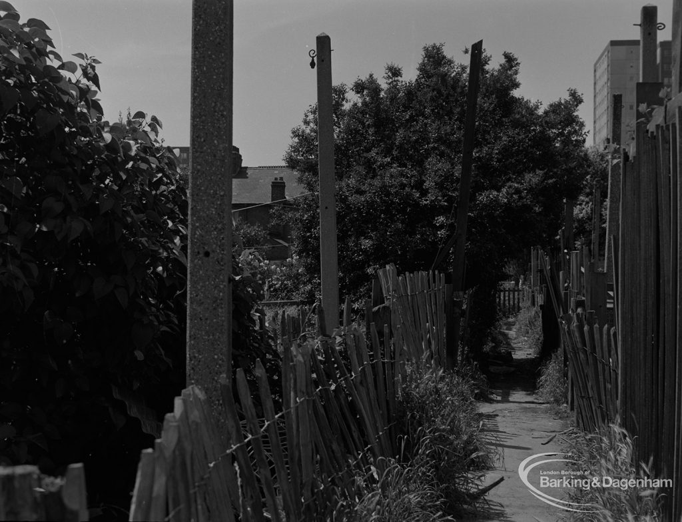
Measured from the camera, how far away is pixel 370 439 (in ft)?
14.7

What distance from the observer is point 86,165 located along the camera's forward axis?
379 cm

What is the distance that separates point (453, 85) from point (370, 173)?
3.61 m

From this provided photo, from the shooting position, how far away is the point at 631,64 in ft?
159

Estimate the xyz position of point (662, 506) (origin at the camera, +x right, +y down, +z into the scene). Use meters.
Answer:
(1.62, 1.23, 3.71)

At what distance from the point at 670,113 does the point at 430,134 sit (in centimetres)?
1316

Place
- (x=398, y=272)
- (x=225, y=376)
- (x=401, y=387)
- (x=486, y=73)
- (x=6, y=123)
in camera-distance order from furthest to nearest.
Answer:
(x=486, y=73), (x=398, y=272), (x=401, y=387), (x=6, y=123), (x=225, y=376)

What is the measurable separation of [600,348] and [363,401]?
1.84 m

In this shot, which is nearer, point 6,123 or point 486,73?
point 6,123

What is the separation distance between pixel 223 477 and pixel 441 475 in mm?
2986

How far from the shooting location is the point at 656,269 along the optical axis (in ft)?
12.9

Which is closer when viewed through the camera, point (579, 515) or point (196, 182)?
point (196, 182)

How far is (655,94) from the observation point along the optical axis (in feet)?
15.6

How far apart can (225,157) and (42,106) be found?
107 cm

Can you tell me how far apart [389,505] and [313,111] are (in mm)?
16807

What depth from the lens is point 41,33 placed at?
3543 millimetres

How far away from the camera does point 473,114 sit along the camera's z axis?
36.5 feet

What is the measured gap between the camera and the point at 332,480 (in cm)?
388

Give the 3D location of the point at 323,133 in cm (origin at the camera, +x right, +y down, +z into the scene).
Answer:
(-20, -143, 824)

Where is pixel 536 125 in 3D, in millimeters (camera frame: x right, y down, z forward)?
(4812, -3345, 18141)

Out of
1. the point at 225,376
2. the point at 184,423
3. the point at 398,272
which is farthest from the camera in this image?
the point at 398,272

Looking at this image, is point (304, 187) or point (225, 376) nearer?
point (225, 376)

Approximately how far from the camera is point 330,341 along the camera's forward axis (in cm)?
430
